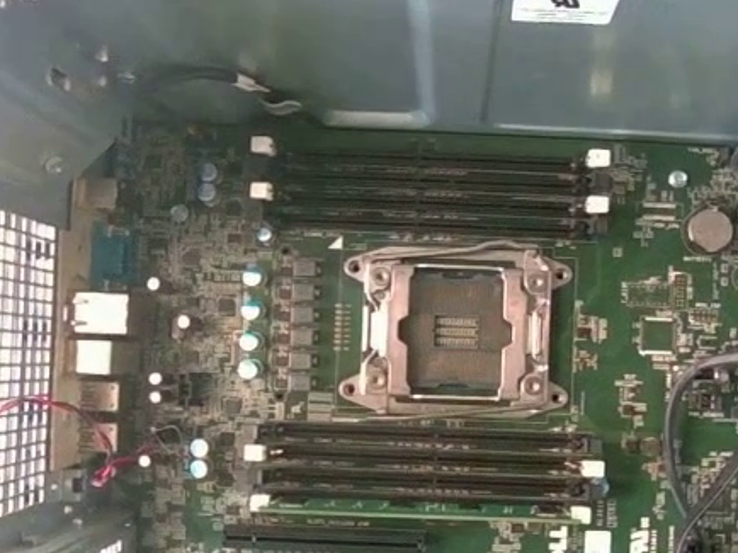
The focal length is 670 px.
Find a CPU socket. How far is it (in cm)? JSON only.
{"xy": [454, 319], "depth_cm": 30.5}
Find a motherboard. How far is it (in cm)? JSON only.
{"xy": [414, 341], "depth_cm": 30.4}
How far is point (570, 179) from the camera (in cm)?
30.4
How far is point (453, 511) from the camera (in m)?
0.305
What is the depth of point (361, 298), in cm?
30.8
